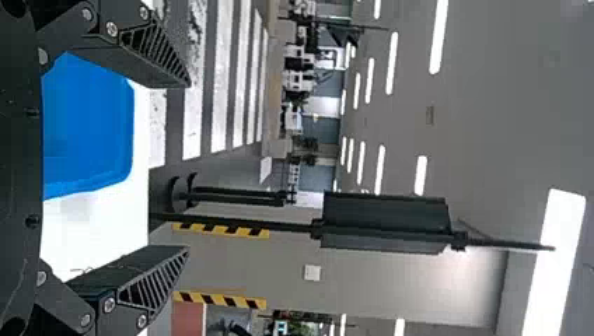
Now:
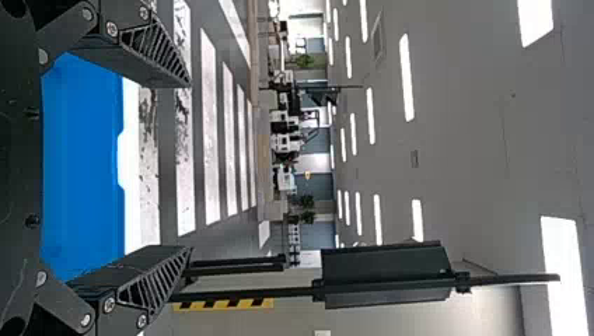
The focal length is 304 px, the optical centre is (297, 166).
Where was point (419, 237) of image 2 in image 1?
[419, 192]
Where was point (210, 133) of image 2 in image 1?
[223, 59]
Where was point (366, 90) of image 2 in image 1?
[391, 34]
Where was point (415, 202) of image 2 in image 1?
[421, 158]
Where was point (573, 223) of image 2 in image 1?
[584, 200]
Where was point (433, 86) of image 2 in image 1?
[468, 37]
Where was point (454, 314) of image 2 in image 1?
[441, 267]
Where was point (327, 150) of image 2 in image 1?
[338, 95]
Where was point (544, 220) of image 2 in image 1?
[553, 193]
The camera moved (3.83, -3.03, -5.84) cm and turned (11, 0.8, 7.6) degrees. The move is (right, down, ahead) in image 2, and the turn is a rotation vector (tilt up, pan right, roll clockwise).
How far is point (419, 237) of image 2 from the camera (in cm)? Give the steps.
Match in image 1: (419, 192)
Lens distortion: small
Without the rotation = (419, 192) rotated by (-11, -0.8, -7.6) degrees = (424, 235)
Parallax in x = 424 - 419 = 5 px, too small to triangulate
Estimated depth ≈ 435.8 cm
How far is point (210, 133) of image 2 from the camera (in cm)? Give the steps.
Match in image 1: (223, 59)
Lens distortion: small
Without the rotation = (223, 59) rotated by (-11, -0.8, -7.6) degrees = (213, 131)
Parallax in x = 213 - 210 = 3 px, too small to triangulate
Estimated depth ≈ 366.6 cm
